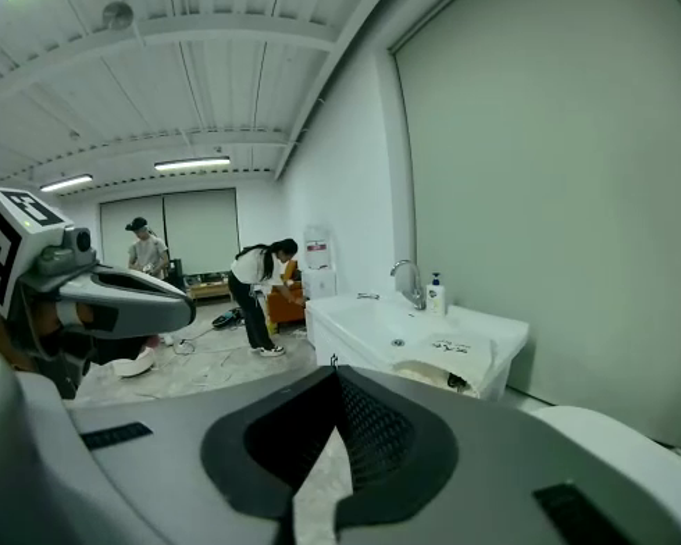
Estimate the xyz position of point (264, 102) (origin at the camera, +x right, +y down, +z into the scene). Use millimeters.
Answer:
(-944, -2101, 2068)

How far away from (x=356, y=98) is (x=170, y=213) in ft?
15.352

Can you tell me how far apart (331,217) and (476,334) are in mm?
1719

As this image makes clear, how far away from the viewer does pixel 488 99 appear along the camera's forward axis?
67.0 cm

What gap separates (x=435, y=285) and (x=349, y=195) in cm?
112.2

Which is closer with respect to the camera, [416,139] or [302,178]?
[416,139]

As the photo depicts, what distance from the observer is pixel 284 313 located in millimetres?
2753

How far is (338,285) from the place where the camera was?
2167mm

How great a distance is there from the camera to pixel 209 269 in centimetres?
427.6

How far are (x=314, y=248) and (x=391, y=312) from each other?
121.7 cm

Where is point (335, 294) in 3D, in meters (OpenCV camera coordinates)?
(-0.052, 0.229, 2.215)

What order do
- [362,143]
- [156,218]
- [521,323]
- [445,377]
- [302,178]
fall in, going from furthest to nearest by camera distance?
[156,218], [302,178], [362,143], [521,323], [445,377]

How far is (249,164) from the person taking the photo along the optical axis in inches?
156.15

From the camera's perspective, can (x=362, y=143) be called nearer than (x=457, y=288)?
No

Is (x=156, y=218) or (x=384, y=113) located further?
(x=156, y=218)

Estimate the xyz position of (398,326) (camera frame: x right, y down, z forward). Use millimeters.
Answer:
(308, 288, 1089)

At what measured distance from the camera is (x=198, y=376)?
1718mm

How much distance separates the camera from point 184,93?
5.031 ft

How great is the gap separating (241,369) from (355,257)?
156.5 centimetres

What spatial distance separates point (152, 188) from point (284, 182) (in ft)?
10.209

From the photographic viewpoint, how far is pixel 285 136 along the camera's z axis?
290.2 cm

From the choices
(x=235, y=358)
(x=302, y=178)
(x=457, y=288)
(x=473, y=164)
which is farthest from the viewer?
(x=302, y=178)

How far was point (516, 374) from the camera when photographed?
2.471 ft
